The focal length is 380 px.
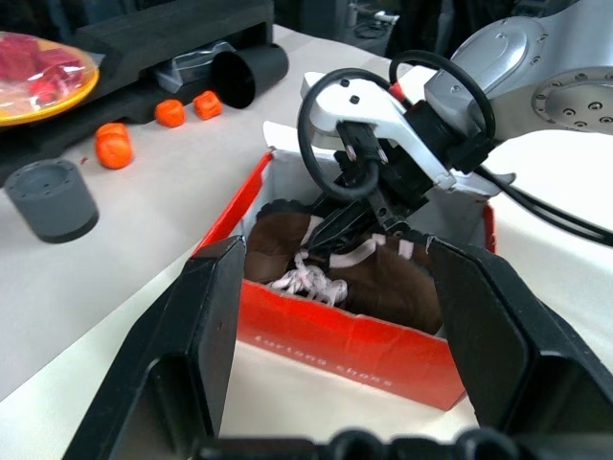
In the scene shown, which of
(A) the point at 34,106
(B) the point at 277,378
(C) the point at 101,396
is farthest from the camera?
(A) the point at 34,106

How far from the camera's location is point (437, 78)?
0.22 metres

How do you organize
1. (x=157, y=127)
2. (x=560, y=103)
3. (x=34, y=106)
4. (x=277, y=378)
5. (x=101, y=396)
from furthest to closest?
(x=157, y=127)
(x=34, y=106)
(x=277, y=378)
(x=560, y=103)
(x=101, y=396)

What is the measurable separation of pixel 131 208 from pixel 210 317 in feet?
1.17

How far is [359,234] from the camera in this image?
0.818 ft

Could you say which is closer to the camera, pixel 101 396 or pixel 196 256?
pixel 101 396

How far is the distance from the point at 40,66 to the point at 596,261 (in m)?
0.56

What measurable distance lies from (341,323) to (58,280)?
0.27 meters

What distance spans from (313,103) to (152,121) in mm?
371

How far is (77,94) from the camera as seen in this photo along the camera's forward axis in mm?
383

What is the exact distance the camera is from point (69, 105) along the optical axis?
37.9 centimetres

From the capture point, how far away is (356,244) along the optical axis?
0.828 feet

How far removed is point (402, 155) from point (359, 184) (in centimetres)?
3.9

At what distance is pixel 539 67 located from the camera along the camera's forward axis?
187 mm

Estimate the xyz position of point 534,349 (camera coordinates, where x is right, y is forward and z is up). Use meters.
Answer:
(0.037, 0.061, -0.019)

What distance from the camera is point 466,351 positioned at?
0.08 meters

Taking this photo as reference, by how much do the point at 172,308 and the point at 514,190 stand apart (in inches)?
11.00

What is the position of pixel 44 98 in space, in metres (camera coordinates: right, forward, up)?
(-0.258, 0.367, 0.130)

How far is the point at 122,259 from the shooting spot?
13.29 inches

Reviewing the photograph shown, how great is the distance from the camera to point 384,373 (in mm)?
235

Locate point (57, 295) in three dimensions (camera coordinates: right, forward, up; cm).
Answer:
(-21.0, 31.6, -5.5)

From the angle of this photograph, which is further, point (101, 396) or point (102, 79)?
point (102, 79)

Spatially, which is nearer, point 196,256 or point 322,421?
point 196,256
